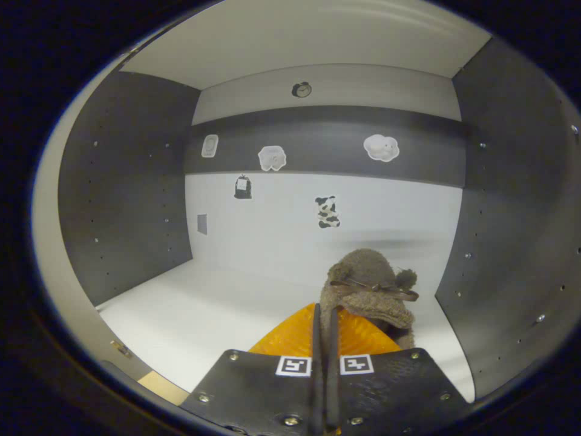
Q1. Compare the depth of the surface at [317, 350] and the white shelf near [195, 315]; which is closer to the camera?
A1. the surface at [317, 350]

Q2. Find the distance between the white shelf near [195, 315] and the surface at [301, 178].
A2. 11.0 inches

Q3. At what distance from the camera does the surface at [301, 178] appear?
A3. 11.4 inches

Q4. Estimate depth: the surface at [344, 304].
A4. 4.6 inches

